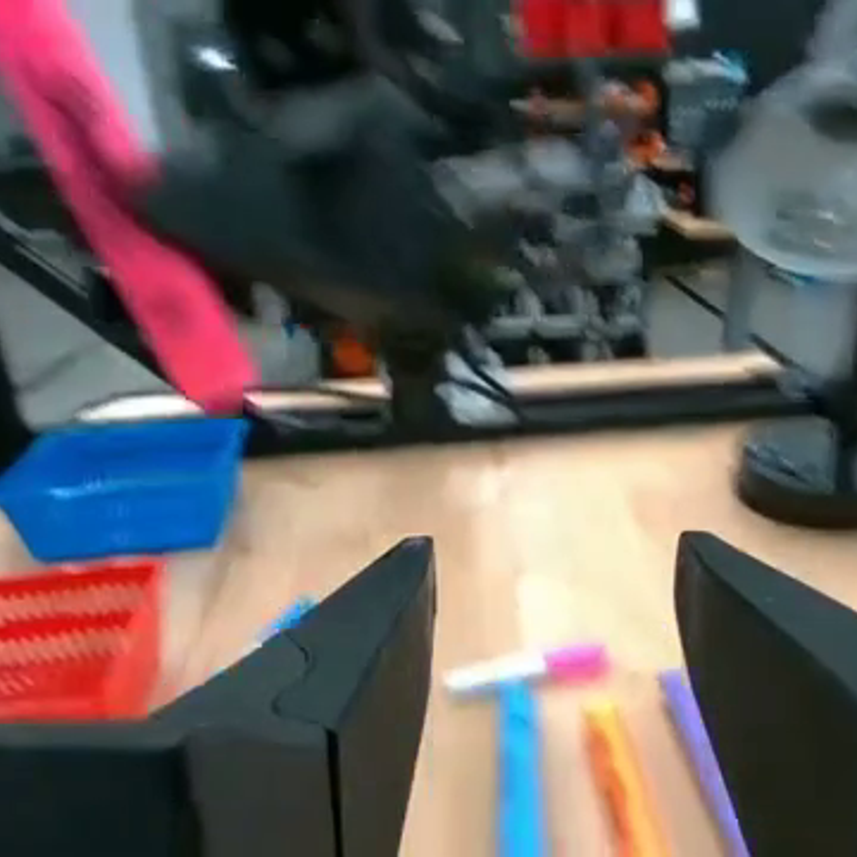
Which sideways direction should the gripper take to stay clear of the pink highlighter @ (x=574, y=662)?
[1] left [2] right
1
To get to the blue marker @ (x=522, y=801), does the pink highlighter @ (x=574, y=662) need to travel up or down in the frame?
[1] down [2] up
1
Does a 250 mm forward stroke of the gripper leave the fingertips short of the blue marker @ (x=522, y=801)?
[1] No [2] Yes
1
